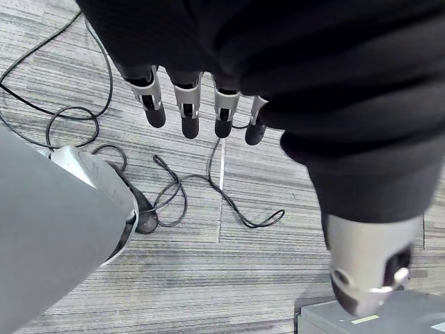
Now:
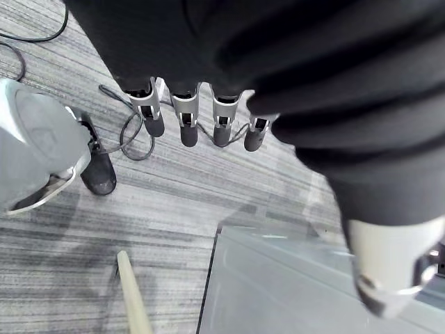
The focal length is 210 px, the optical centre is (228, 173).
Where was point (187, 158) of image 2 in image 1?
[253, 244]
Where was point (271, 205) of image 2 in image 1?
hidden
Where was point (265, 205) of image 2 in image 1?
hidden
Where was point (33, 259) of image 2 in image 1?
out of view
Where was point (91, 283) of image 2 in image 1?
out of view
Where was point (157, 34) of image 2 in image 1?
on the gripper
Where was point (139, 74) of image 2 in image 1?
on the gripper
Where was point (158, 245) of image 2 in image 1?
out of view
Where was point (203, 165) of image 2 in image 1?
[269, 247]
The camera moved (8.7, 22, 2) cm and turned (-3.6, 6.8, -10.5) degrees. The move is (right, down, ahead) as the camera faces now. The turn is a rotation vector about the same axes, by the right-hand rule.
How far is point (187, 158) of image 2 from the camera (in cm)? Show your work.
Match in image 1: (253, 244)
Lens distortion: small
Corrected for the turn = (253, 244) rotated by (3.6, -6.8, 10.5) degrees = (216, 230)
Parallax in y = 230 - 158 = 72 px
Pixels from centre = 230 - 173 = 57 px
Depth = (focal length × move down - pixels from centre × move ahead) / parallax = (210 × 22 - 57 × 2) / 72 = (4620 - 114) / 72 = 4506 / 72 = 62.6 cm
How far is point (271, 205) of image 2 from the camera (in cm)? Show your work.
Match in image 1: hidden, so can't triangulate
Estimated depth ≈ 76.9 cm
